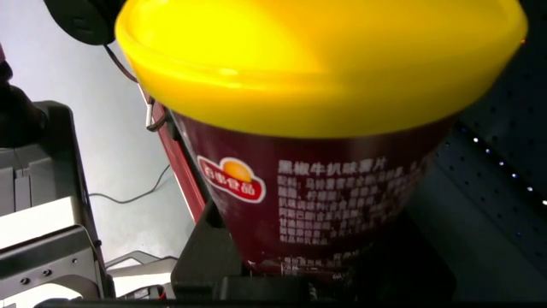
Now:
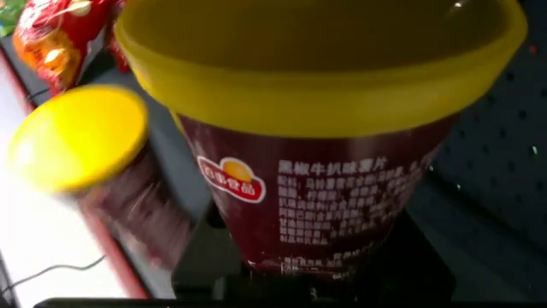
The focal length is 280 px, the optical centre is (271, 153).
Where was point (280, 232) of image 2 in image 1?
on the gripper
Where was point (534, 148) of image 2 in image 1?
out of view
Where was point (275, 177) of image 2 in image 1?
on the gripper
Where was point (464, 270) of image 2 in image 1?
[528, 285]
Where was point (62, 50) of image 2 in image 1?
out of view
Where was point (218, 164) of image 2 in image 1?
on the gripper
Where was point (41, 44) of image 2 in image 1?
out of view
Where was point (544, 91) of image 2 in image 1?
out of view
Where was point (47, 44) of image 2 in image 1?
out of view
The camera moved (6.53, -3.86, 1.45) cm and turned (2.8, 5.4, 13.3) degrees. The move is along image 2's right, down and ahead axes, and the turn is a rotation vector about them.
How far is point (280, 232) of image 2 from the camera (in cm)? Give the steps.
Match in image 1: it moves with the camera, so can't triangulate
Depth by eye ≈ 6.2 cm
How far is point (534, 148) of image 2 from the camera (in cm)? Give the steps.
Match in image 1: out of view, so can't triangulate
Depth by eye ≈ 23.6 cm
